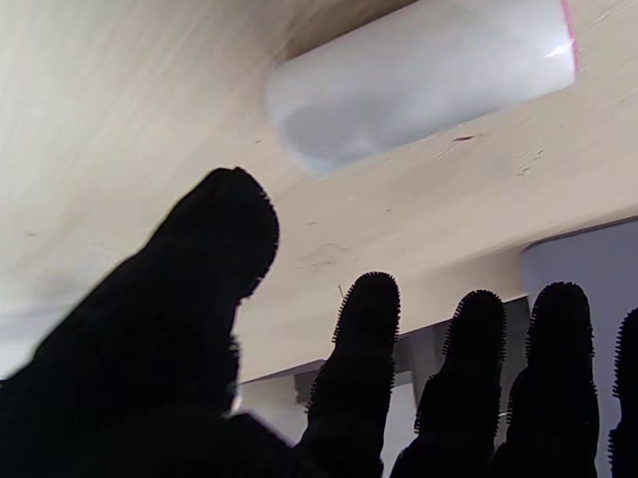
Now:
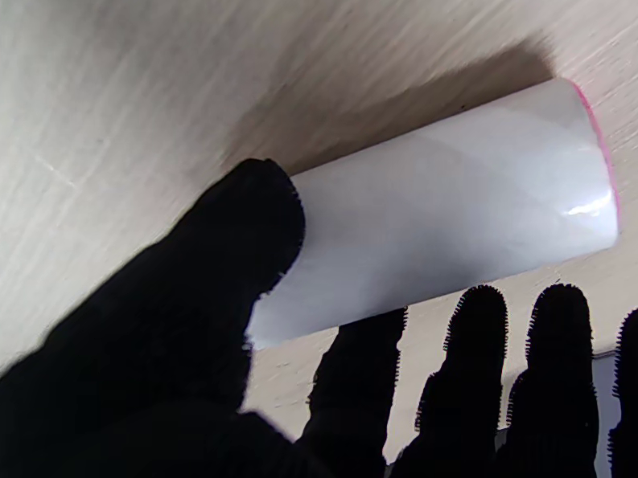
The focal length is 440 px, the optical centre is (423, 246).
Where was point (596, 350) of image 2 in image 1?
[572, 226]
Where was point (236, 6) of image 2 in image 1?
out of view
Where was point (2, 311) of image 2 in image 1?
[101, 154]
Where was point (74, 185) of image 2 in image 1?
[178, 40]
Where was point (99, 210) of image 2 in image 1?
[192, 63]
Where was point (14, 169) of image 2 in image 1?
[137, 24]
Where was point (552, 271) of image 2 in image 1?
[536, 142]
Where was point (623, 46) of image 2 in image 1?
out of view
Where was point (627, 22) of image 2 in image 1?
out of view
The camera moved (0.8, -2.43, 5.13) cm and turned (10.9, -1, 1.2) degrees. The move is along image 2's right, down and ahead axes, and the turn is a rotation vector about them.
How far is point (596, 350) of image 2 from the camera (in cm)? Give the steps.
In image 1: (572, 226)
Lens distortion: small
With the camera's turn undone = (572, 226) rotated by (-10.9, 1, -1.2) degrees = (582, 307)
Shift in y = 307 - 350 = -43 px
Pixels from centre = 307 - 246 = 61 px
Depth = (focal length * move down - pixels from centre * move ahead) / shift = (440 * (-2.43) - 61 * 5.13) / (-43) = (-1069.2 - 312.93) / (-43) = -1382.13 / (-43) = 32.1 cm
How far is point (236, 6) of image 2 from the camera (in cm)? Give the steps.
In image 1: out of view, so can't triangulate
Estimated depth ~ 8.7 cm
